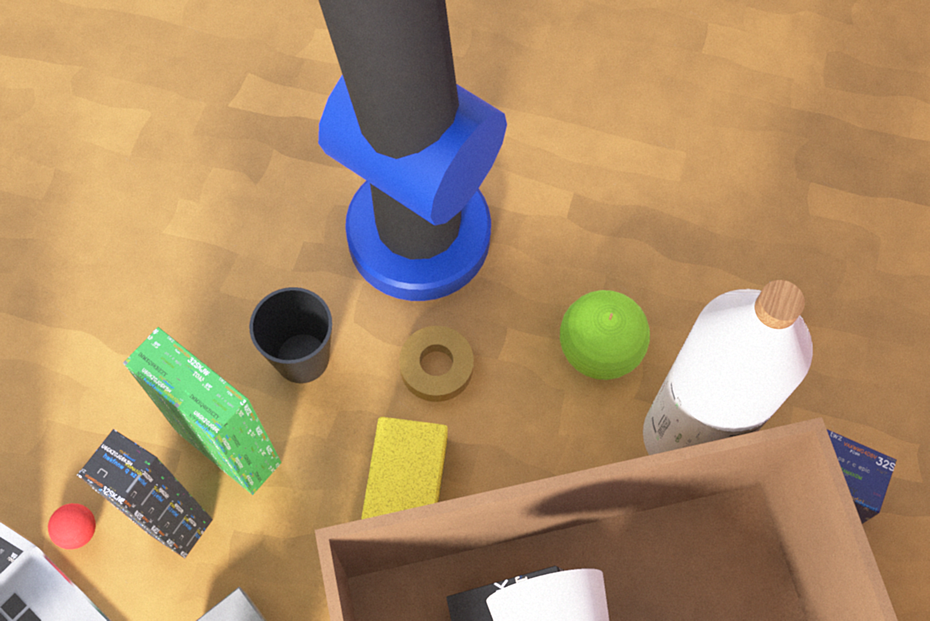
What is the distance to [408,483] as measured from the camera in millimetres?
967

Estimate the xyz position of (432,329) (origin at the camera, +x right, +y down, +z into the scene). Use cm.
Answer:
(-3.1, 1.8, 104.3)

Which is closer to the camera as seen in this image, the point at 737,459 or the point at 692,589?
the point at 737,459

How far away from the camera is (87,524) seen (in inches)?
37.57

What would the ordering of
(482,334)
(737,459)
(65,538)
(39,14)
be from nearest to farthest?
(737,459) → (65,538) → (482,334) → (39,14)

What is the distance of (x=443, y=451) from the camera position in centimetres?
98.1

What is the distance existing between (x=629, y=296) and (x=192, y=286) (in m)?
0.431

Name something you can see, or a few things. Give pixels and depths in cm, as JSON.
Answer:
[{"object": "cup", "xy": [293, 333], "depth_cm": 105.1}]

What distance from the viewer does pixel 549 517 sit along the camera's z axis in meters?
0.924

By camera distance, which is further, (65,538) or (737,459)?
(65,538)

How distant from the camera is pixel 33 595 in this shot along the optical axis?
948 millimetres

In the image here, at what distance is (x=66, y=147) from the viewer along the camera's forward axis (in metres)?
1.140

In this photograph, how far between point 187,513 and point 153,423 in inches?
5.38

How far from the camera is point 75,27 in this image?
3.938 ft

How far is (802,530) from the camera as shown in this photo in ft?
3.019

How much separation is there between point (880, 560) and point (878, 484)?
0.301 ft

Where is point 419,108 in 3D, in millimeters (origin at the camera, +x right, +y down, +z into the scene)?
(-33, -148, 807)

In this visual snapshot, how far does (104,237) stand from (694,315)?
0.592 metres
